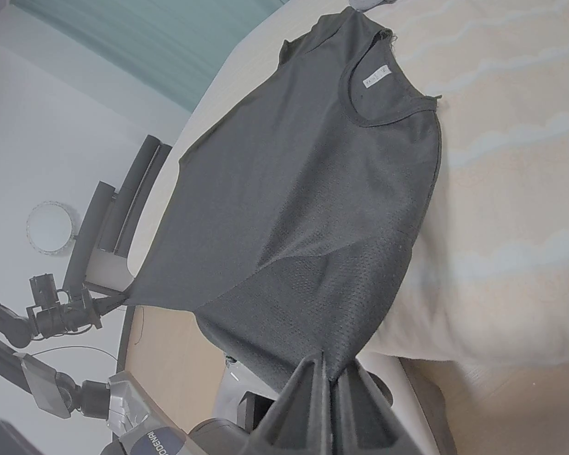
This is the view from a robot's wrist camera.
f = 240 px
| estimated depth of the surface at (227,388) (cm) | 44.0 |
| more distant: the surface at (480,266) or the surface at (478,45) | surface at (478,45) |
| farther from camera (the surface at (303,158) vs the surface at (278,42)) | surface at (278,42) |
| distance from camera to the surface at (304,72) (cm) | 32.0 |
